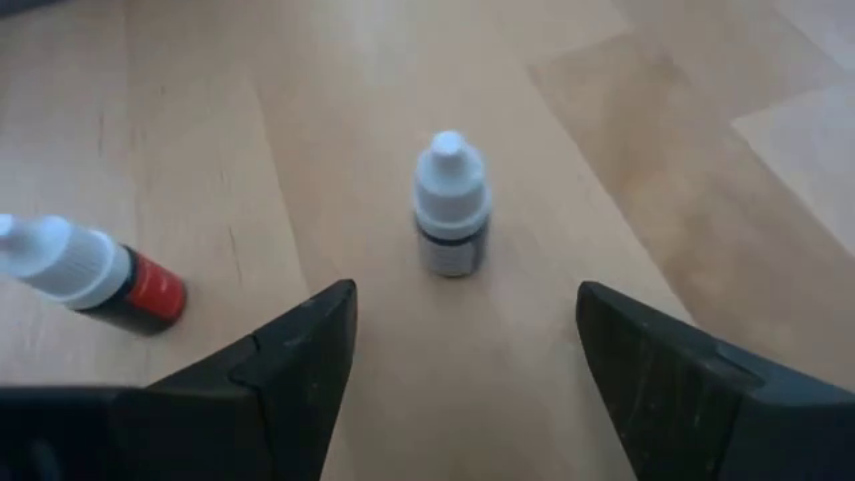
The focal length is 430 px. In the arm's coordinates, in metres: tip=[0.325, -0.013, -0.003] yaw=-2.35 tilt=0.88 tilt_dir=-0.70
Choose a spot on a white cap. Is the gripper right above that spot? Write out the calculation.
White cap: at (452, 201)
Spot straight below the gripper: (469, 325)
Gap right in the picture ≈ -0.003 m
Gap up in the picture ≈ 0.014 m
Picture right, in the arm's axes = (cos(yaw), sin(yaw)) = (cos(-2.35), sin(-2.35)) = (-0.703, -0.711)
Picture up, in the arm's axes = (-sin(yaw), cos(yaw)) = (0.711, -0.703)
Move = gap right · picture right + gap up · picture up = -0.003 · (-0.703, -0.711) + 0.014 · (0.711, -0.703) = (0.012, -0.008) m
Target = tip + move = (0.325, -0.013) + (0.012, -0.008) = (0.337, -0.021) m
Length of the move = √(0.012² + (-0.008)²) = 0.014 m
Lined up (within 0.02 m)? 0.014 < 0.02, so yes
